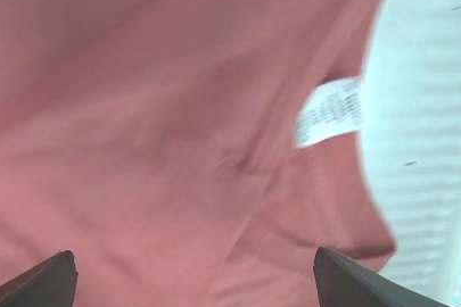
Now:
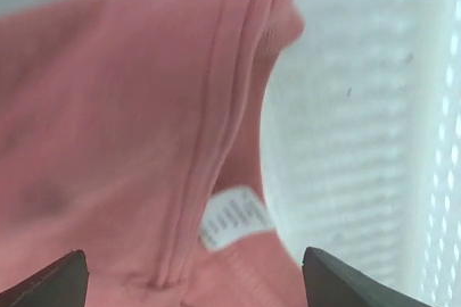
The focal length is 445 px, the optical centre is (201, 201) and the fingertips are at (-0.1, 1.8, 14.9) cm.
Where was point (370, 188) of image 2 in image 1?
[450, 115]
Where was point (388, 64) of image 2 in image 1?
out of view
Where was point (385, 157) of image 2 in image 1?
out of view
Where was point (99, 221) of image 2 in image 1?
[219, 80]
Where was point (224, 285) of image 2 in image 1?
[299, 192]
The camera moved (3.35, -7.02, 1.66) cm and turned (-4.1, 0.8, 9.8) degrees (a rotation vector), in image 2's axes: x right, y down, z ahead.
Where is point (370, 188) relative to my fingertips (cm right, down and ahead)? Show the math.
Match in image 1: (450, 115)
Lens distortion: small
Without the rotation = (450, 115) rotated by (4.1, -0.8, -9.8) degrees = (426, 41)
Disparity in y = 41 - 188 = -147 px
Pixels from centre = 41 - 201 = -160 px
Depth = (focal length · move down - pixels from centre · move ahead) / disparity = (445 · (-7.02) - (-160) · 1.66) / (-147) = (-3123.9 - (-265.6)) / (-147) = -2858.3 / (-147) = 19.4 cm
Right of the camera = (x - centre x) · depth / focal length = (370 - 201) · 19.4 / 445 = 7.4 cm
Down from the camera = (y - centre y) · depth / focal length = (188 - 201) · 19.4 / 445 = -0.6 cm
From the fingertips = (right, down, depth) - fingertips = (7.4, -0.6, 19.4) - (-0.1, 1.8, 14.9) = (7.5, -2.4, 4.5) cm
Between the fingers? no
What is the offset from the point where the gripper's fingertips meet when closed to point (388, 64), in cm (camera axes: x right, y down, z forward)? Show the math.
Match in image 1: out of view, so can't triangulate
Estimated depth ≈ 15.9 cm
Right of the camera = (x - centre x) · depth / focal length = (388 - 201) · 15.9 / 445 = 6.7 cm
Down from the camera = (y - centre y) · depth / focal length = (64 - 201) · 15.9 / 445 = -4.9 cm
From the fingertips = (right, down, depth) - fingertips = (6.7, -4.9, 15.9) - (-0.1, 1.8, 14.9) = (6.8, -6.7, 1.0) cm
Between the fingers? no
